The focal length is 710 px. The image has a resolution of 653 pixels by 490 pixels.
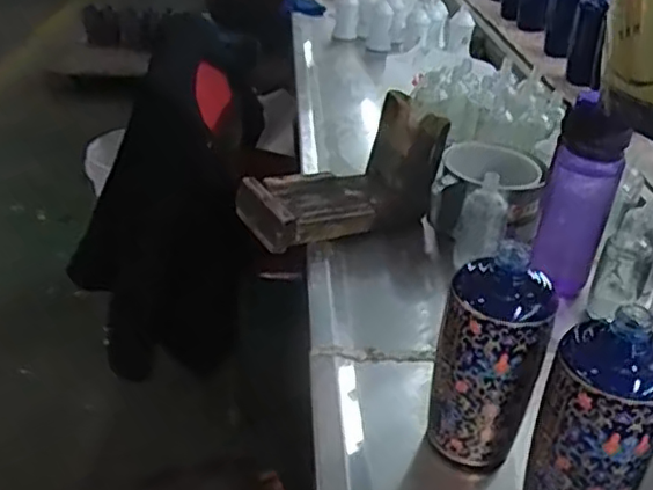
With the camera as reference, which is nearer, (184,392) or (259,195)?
(259,195)

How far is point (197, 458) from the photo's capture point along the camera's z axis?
1425mm

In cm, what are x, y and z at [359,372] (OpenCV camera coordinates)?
(3.4, 13.1, 73.1)

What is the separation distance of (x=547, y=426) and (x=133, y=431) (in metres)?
1.106

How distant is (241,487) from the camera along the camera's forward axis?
4.064 feet

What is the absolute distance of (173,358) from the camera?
141.5 cm

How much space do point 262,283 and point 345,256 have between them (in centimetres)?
56.5

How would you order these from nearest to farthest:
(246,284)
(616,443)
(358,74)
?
1. (616,443)
2. (246,284)
3. (358,74)

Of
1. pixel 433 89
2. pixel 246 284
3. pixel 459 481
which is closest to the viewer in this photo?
pixel 459 481

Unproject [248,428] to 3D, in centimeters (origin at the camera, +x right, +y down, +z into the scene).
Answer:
(-15.2, 36.0, 141.6)

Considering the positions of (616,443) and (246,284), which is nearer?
(616,443)

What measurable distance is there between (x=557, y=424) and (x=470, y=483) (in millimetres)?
146

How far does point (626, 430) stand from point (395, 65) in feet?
3.352

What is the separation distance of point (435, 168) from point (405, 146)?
0.056m

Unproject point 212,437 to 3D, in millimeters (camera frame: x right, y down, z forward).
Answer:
(-223, 379, 1425)

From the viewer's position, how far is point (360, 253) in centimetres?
87.0

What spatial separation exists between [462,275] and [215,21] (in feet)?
7.468

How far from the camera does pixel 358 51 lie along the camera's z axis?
161.5 centimetres

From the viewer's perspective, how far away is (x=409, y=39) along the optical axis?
1571mm

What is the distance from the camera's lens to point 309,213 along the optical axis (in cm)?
84.9

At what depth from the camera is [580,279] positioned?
796mm

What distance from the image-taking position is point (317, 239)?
857 millimetres
